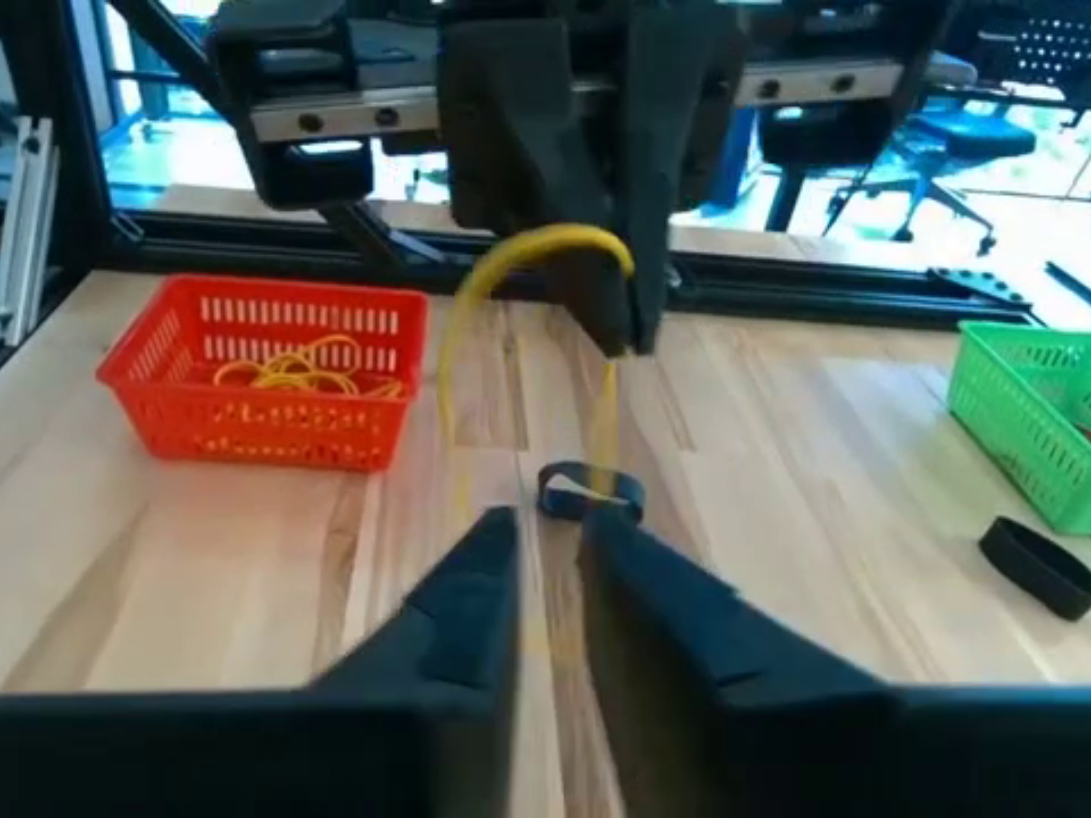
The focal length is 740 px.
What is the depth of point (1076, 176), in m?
3.190
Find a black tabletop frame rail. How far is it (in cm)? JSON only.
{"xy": [353, 251], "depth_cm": 56.9}
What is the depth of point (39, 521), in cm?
34.3
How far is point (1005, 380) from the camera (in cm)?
44.0
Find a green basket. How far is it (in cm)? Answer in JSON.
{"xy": [1030, 416], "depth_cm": 41.9}
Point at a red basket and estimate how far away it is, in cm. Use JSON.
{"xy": [212, 321], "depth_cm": 43.7}
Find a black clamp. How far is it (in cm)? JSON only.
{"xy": [567, 503], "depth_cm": 37.5}
